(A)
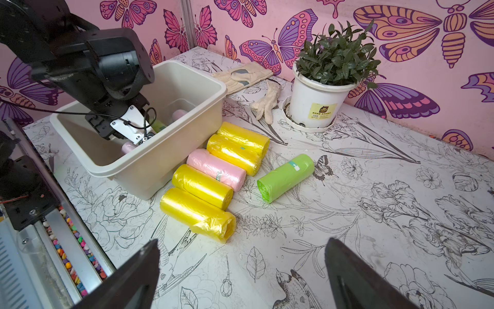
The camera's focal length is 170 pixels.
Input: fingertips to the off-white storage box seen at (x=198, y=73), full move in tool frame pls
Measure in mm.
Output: 110 to the left; 59 up; 391 forward
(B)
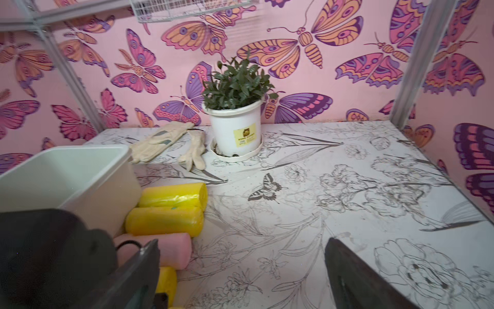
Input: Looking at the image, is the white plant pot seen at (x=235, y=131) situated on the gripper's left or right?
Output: left
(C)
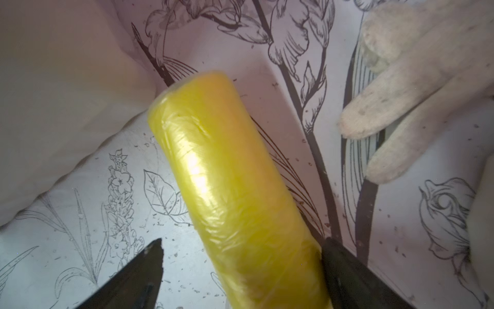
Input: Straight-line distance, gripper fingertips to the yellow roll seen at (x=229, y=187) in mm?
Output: 36
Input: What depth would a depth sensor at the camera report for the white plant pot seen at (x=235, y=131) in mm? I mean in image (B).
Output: 440
